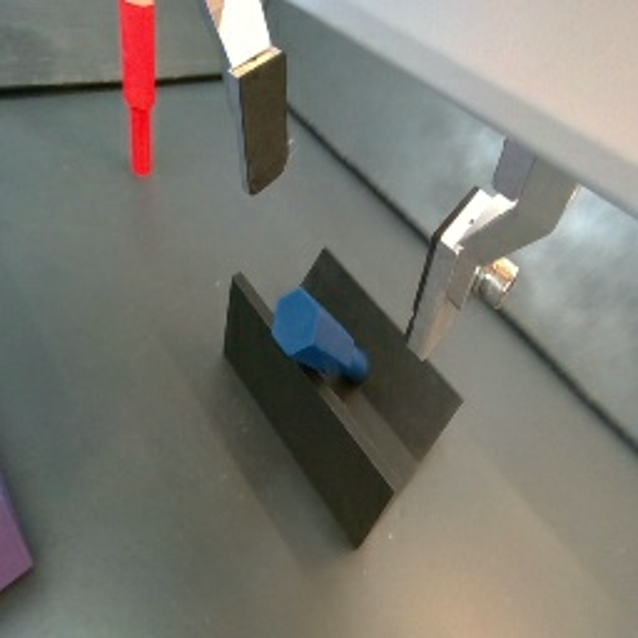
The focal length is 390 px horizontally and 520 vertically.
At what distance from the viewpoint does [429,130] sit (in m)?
0.405

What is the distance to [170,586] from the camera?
171mm

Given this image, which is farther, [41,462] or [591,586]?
[591,586]

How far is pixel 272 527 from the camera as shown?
0.198 m

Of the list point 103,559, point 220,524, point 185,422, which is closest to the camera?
point 103,559

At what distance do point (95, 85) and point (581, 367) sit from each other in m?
0.491

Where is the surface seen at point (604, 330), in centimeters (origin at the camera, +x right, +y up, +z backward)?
(24.5, -0.5, -32.3)

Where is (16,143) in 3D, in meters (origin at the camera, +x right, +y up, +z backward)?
(-0.233, 0.106, -0.306)

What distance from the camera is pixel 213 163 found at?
1.200 ft

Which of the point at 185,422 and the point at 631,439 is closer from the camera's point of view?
the point at 185,422

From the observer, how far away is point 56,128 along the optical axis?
1.086 ft

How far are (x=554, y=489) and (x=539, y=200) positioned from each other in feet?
0.772

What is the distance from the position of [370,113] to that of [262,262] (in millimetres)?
214

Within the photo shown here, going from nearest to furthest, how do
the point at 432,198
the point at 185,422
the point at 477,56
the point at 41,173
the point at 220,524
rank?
1. the point at 477,56
2. the point at 220,524
3. the point at 185,422
4. the point at 41,173
5. the point at 432,198

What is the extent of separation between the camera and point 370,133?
429 mm

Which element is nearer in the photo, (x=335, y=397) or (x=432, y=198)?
(x=335, y=397)

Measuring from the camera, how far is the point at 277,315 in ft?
0.555

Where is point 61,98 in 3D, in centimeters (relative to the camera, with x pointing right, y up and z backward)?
(-23.2, 15.5, -35.8)

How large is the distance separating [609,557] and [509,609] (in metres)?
0.090

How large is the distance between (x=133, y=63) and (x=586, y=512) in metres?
0.393

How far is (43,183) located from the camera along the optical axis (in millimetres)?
289

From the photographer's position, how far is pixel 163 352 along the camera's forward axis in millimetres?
237

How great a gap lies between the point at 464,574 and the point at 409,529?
33mm
